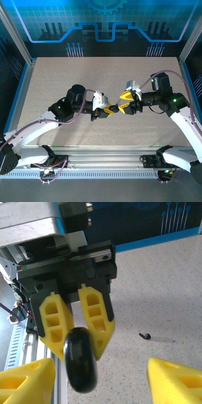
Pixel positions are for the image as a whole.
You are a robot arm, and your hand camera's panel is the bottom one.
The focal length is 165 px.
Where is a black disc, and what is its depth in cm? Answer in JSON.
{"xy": [80, 360], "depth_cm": 10.9}
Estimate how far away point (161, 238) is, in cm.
77.4
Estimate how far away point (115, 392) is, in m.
0.360
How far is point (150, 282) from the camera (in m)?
0.570
